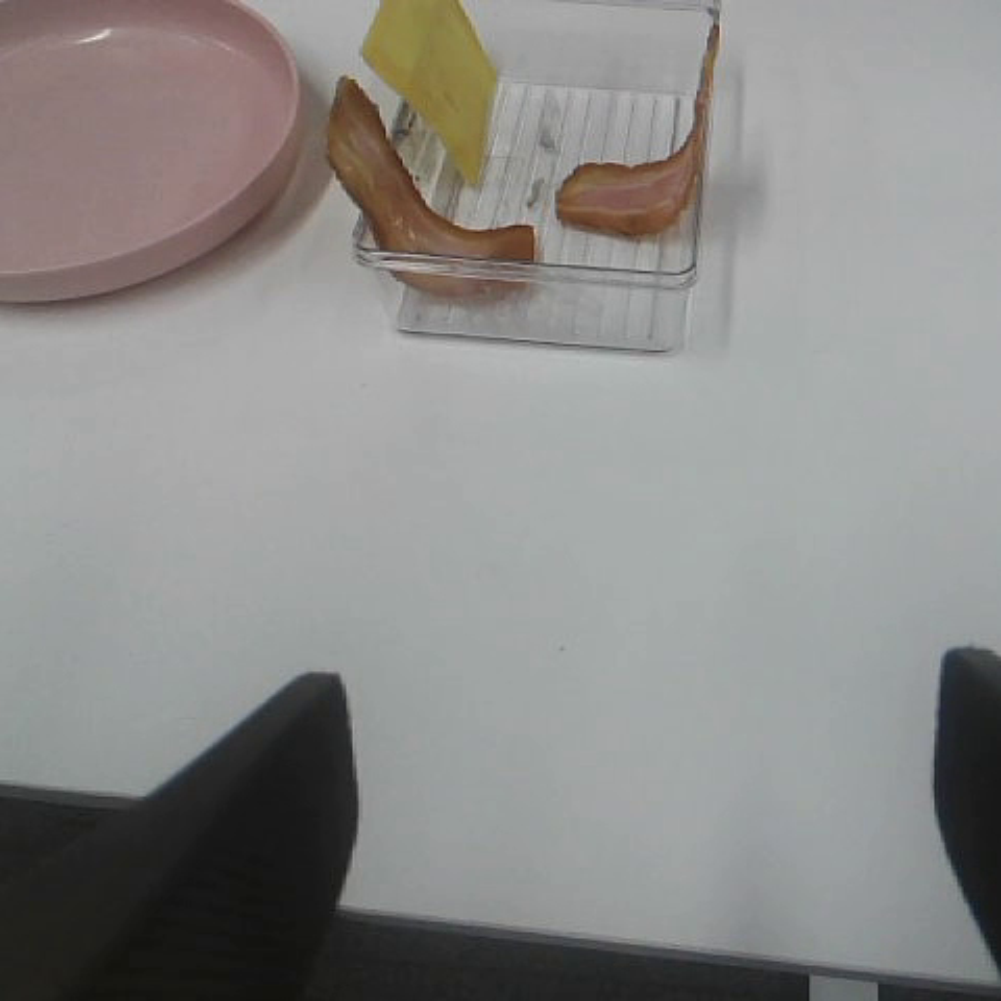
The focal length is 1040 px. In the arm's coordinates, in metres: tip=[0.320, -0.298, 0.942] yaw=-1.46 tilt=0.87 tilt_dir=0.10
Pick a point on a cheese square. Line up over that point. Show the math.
Cheese square: pixel (436, 82)
Spot straight below the gripper: (606, 919)
Gap right in the image ~ -0.075 m
Gap up in the image ~ 0.333 m
Image right, in the arm's axes = (cos(yaw), sin(yaw)) = (cos(-1.46), sin(-1.46)) = (0.111, -0.994)
Image up, in the arm's axes = (-sin(yaw), cos(yaw)) = (0.994, 0.111)
Move = gap right * image right + gap up * image up = -0.075 * (0.111, -0.994) + 0.333 * (0.994, 0.111) = (0.323, 0.112) m
Target = tip + move = (0.320, -0.298) + (0.323, 0.112) = (0.643, -0.186) m
Length of the move = sqrt(0.323**2 + 0.112**2) = 0.342 m
Lined up to begin with (within 0.02 m)? 0.342 >= 0.02, so no
